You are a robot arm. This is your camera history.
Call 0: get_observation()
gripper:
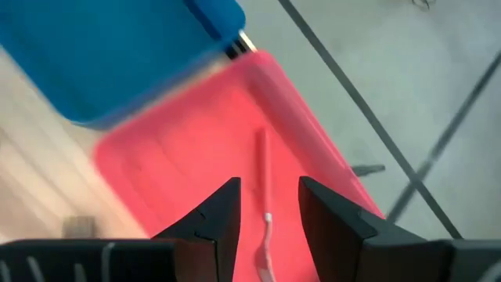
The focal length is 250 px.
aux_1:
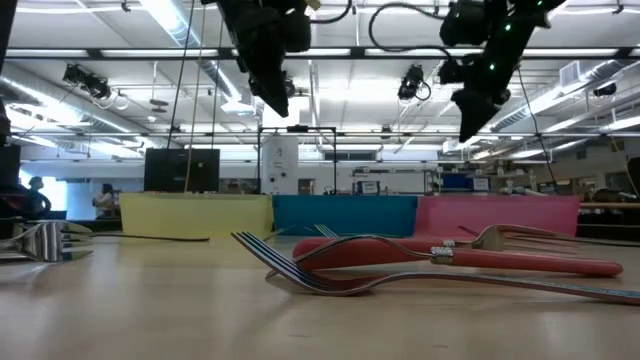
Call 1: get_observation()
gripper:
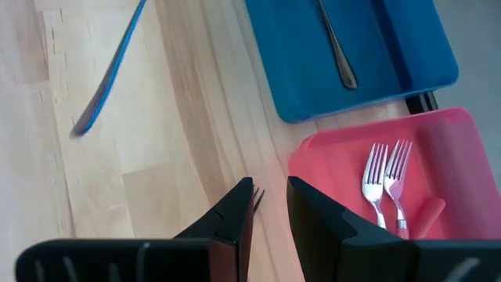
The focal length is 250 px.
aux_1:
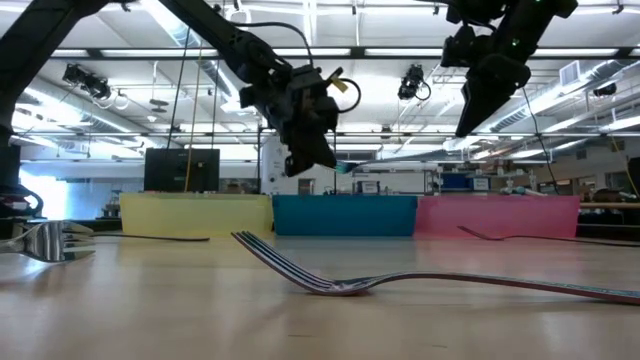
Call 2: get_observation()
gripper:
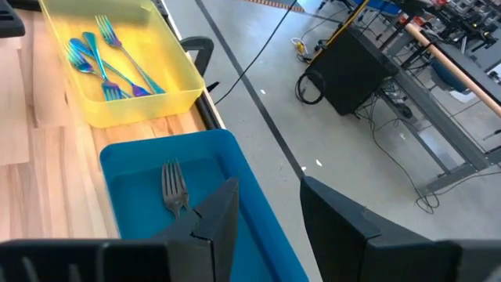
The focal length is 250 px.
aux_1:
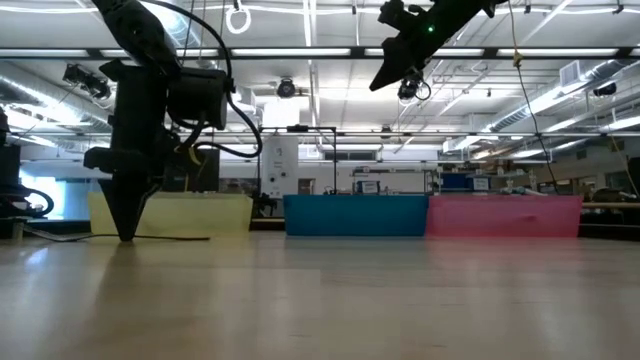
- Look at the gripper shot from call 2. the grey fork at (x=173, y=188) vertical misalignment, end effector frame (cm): 13 down
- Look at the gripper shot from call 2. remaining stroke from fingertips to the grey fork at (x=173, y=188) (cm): 22
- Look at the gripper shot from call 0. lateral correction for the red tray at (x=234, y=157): left
